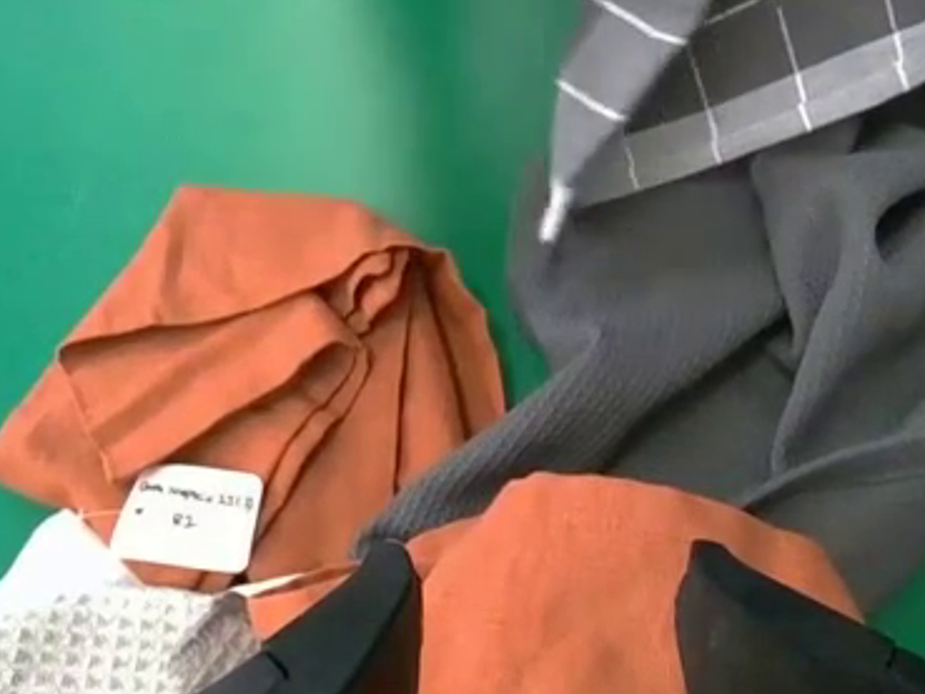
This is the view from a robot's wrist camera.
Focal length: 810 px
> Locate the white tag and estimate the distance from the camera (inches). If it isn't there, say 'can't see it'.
column 194, row 507, 11.2 inches
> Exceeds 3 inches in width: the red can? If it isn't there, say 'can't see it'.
can't see it
